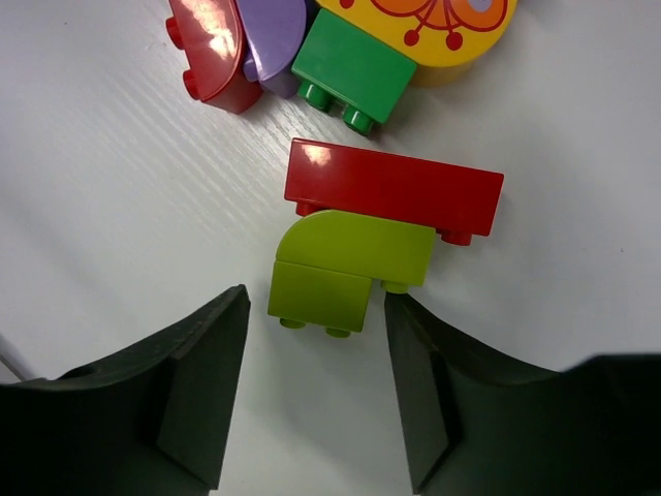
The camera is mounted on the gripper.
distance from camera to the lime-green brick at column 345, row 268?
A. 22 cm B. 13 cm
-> B
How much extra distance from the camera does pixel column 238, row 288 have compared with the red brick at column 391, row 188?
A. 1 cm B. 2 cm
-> B
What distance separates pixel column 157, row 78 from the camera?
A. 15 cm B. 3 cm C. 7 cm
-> A
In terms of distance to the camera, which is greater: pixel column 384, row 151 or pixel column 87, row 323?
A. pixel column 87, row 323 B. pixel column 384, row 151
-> A
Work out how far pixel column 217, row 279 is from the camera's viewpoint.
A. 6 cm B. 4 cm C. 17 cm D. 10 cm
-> C
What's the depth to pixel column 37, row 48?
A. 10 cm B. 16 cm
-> B
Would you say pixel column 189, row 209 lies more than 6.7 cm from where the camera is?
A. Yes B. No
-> A
